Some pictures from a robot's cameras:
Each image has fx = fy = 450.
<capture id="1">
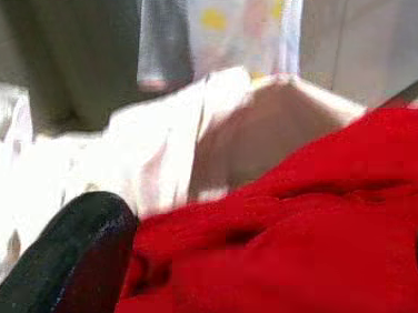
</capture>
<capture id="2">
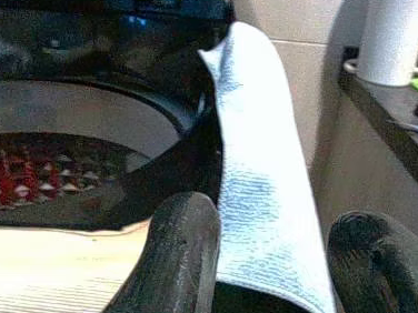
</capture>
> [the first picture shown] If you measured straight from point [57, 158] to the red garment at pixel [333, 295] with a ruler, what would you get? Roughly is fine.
Straight line: 205 mm.
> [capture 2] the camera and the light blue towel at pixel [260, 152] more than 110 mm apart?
yes
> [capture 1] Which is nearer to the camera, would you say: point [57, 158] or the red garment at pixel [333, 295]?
The red garment at pixel [333, 295] is closest.
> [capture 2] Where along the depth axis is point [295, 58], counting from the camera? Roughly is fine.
Its depth is about 867 mm.
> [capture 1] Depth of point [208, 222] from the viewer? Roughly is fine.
Roughly 178 mm.
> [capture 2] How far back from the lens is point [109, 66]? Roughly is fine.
Around 576 mm.
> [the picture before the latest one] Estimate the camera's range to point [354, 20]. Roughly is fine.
The depth is 701 mm.
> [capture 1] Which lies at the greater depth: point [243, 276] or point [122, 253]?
Point [243, 276] sits farther back.
